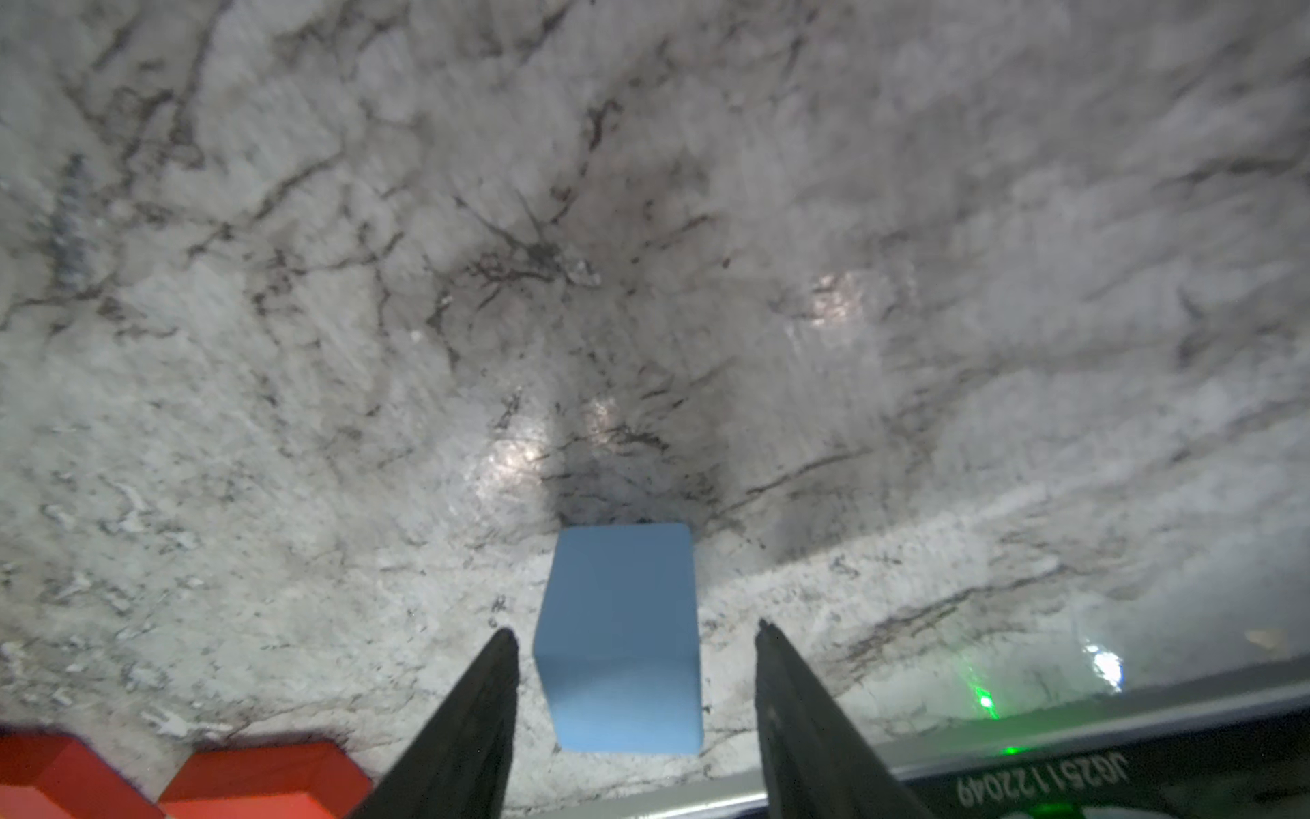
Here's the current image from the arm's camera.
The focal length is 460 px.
(1) Planning a pinch grasp on the blue block: how wide is it in centimetres?
Solution: 2.9 centimeters
(2) What is the depth value of the blue block in centimetres?
Solution: 8.0 centimeters
